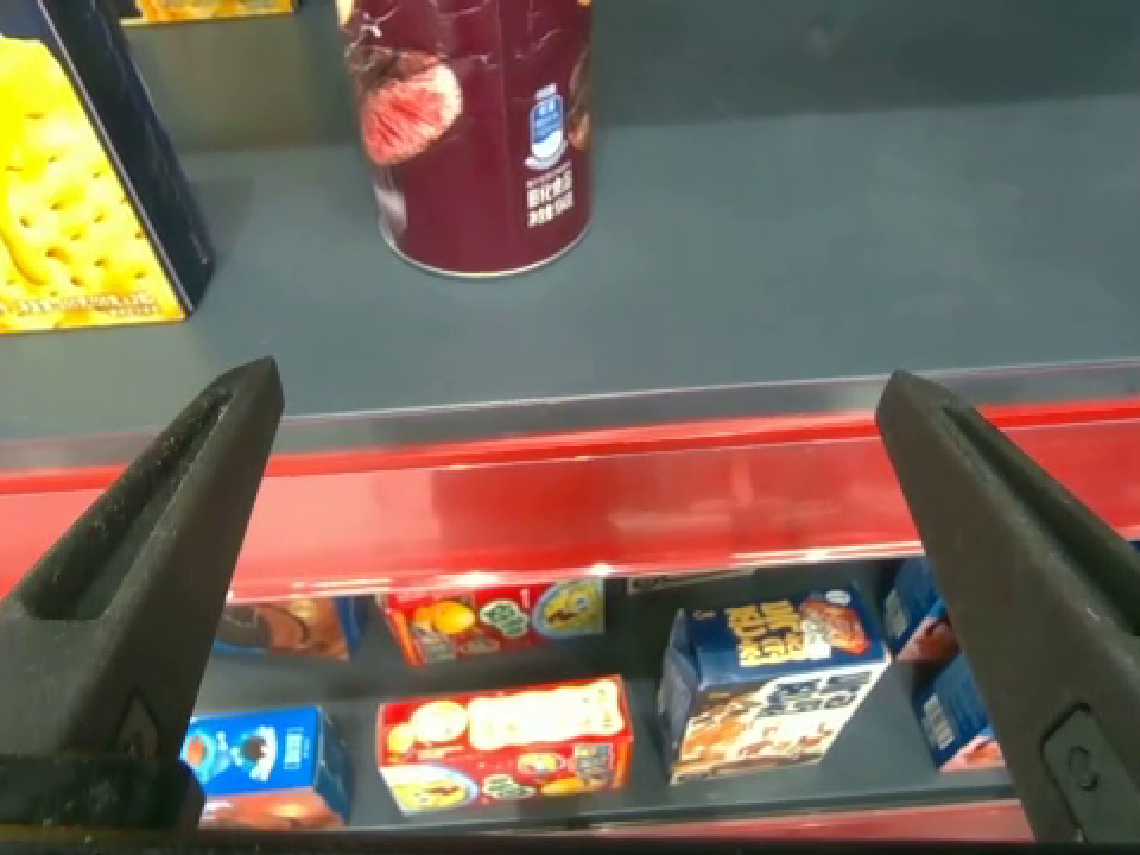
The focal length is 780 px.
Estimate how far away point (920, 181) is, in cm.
25.0
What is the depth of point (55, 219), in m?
0.20
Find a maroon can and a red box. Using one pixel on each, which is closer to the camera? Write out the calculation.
Maroon can: at (466, 67), depth ≈ 18.7 cm
Red box: at (495, 746), depth ≈ 45.3 cm
Comparison: 18.7 < 45.3
Closer: maroon can
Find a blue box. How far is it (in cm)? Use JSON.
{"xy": [780, 656], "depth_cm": 41.8}
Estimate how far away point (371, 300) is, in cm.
23.0
